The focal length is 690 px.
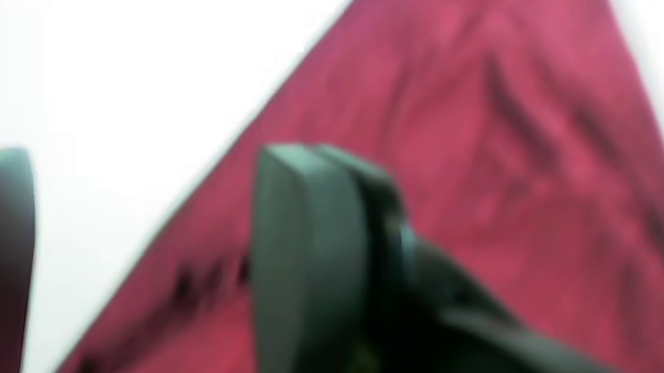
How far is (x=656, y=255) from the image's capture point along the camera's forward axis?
35.3cm

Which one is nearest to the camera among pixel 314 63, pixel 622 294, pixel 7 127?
pixel 7 127

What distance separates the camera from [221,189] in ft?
0.782

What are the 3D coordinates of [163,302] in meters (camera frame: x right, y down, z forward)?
(-0.056, 0.039, 0.226)

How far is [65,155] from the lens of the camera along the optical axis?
0.689 ft

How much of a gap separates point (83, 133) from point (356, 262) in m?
0.151

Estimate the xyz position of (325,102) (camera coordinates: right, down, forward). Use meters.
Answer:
(-0.004, -0.030, 0.263)

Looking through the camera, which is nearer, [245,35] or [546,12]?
[245,35]

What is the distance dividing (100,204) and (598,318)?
22.3 cm

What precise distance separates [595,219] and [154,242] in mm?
199

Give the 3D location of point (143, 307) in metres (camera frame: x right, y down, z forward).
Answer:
(-0.062, 0.040, 0.222)

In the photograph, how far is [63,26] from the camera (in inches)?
8.30

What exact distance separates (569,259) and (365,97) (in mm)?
118

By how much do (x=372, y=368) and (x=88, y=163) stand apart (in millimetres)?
151

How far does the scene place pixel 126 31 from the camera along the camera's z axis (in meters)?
0.222

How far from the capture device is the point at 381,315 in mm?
89

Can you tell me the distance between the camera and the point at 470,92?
29.9 cm

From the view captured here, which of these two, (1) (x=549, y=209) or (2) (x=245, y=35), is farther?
(1) (x=549, y=209)

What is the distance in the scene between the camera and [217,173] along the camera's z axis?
238 millimetres

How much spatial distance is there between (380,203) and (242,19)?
0.558ft

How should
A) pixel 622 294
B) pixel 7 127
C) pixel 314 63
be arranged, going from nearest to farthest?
pixel 7 127
pixel 314 63
pixel 622 294

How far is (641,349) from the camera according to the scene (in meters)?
0.344

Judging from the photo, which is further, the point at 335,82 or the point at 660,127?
the point at 660,127
